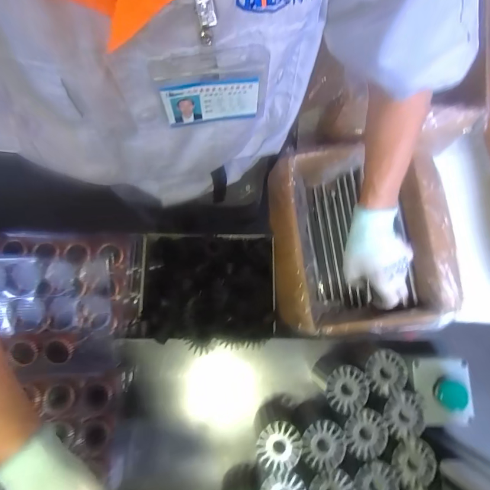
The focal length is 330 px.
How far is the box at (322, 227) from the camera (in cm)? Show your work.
Opposite edges: (272, 239), (454, 239)
Actual size ~ 30.8 cm
Apparent size = 454 - 272 = 182 px
Distance from the camera = focal length * actual size / apparent size = 330 * 30.8 / 182 = 55.8 cm
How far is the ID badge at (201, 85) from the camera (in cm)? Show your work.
Opposite edges: (150, 77), (269, 63)
Actual size ~ 10.8 cm
Apparent size = sqrt((269 - 150)**2 + (77 - 63)**2) = 120 px
Distance from the camera = focal length * actual size / apparent size = 330 * 10.8 / 120 = 29.7 cm
